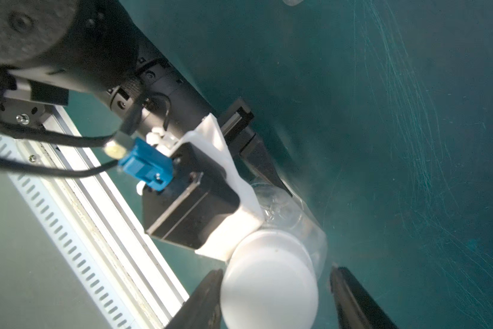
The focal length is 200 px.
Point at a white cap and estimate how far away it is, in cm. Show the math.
Position in the image: (268, 295)
Endpoints: (221, 291), (317, 291)
Apparent size = 317 − 221 = 96 px
Real size ≈ 3.9 cm
Distance from the camera = focal length × real size / apparent size = 200 × 3.9 / 96 = 8.1 cm
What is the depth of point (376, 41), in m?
0.224
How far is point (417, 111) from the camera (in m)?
0.226
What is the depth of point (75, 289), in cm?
29.3
